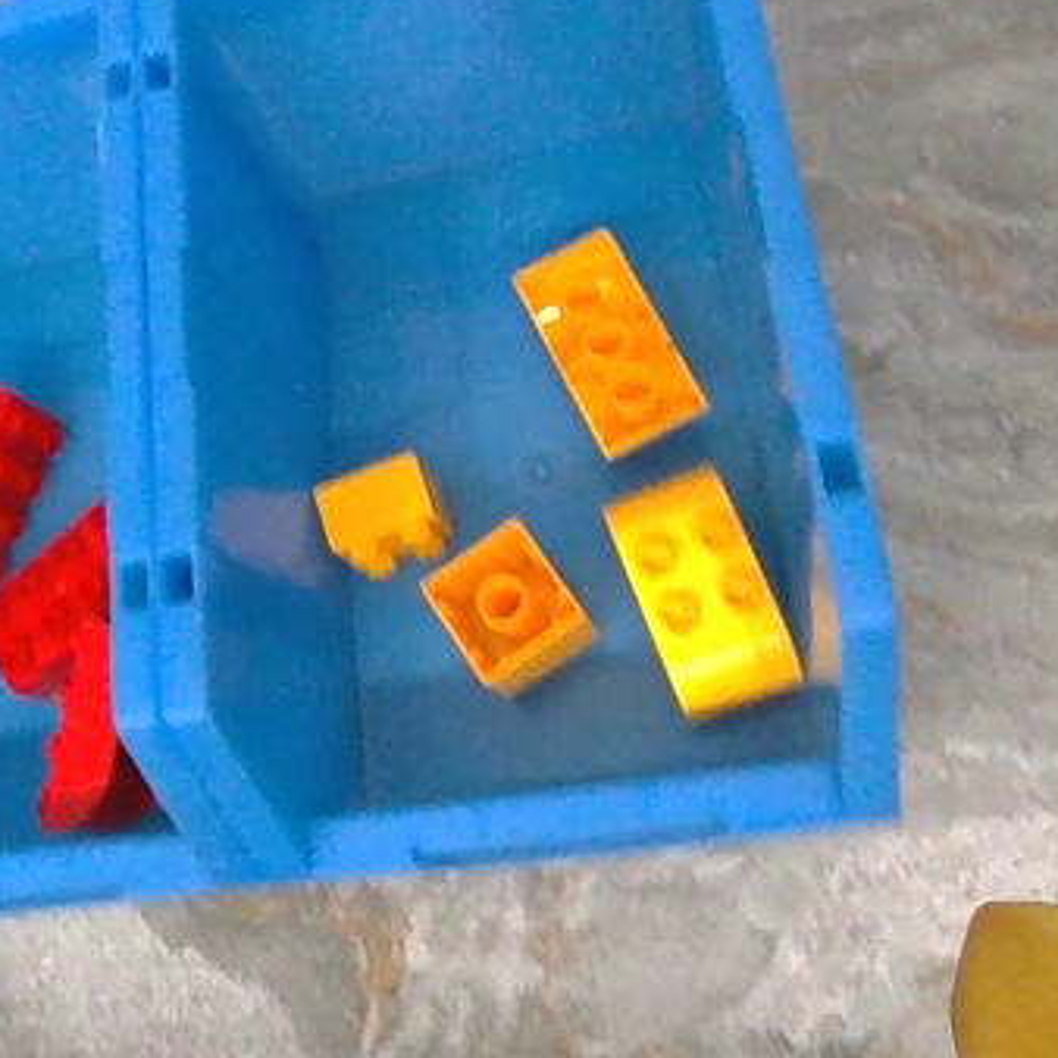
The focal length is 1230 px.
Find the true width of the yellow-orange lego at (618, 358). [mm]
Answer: Around 31 mm, I'd say.
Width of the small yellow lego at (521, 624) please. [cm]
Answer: 3.2 cm wide.
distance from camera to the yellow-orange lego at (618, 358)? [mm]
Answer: Its depth is about 346 mm.
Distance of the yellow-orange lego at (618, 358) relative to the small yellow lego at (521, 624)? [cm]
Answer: I get 8.4 cm.
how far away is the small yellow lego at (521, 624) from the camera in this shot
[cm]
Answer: About 31.8 cm.
